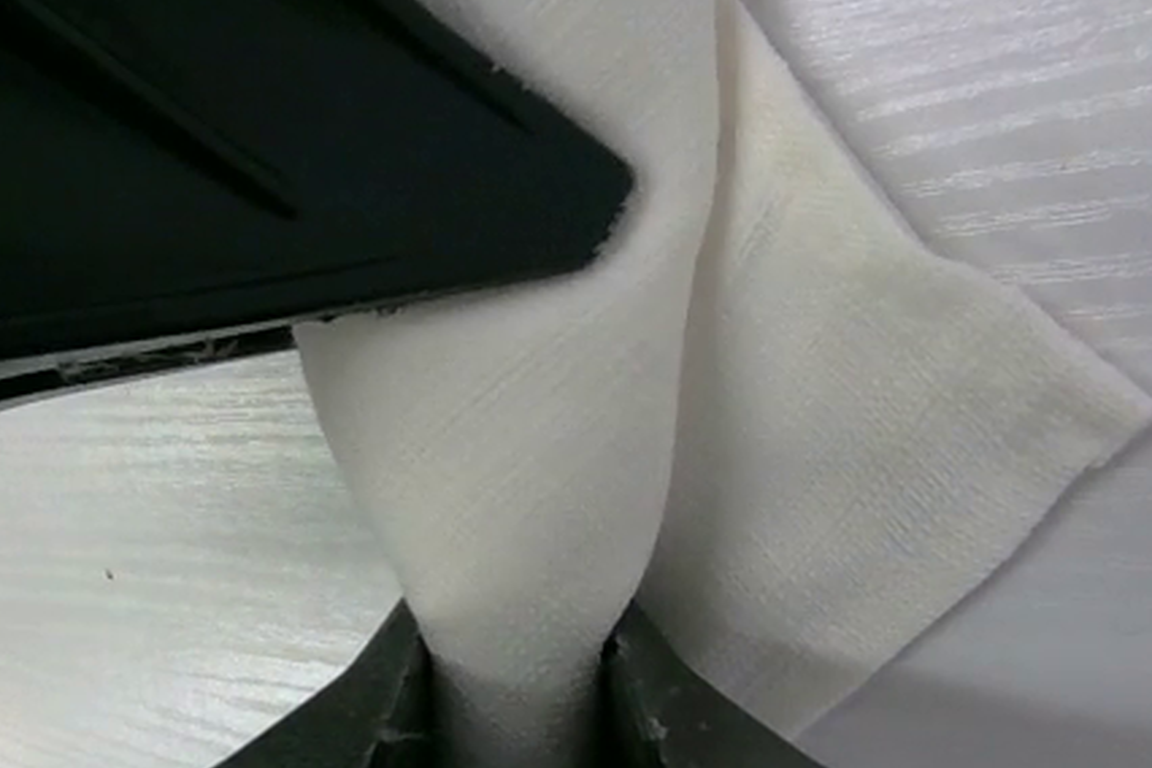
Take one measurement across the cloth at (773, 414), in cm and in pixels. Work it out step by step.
Real size ≈ 8.7 cm
Endpoints: (349, 483), (1101, 362)
Size in pixels = √((1101 - 349)² + (483 - 362)²) = 762 px
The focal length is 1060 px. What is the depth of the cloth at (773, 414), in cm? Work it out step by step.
Distance from the camera = focal length × real size / size in pixels = 1060 × 8.7 / 762 = 12.1 cm
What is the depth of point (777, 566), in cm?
13.5
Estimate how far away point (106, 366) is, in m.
0.121
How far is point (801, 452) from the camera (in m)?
0.130
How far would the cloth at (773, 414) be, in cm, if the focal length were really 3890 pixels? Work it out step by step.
Distance from the camera = focal length × real size / size in pixels = 3890 × 8.7 / 762 = 44.4 cm
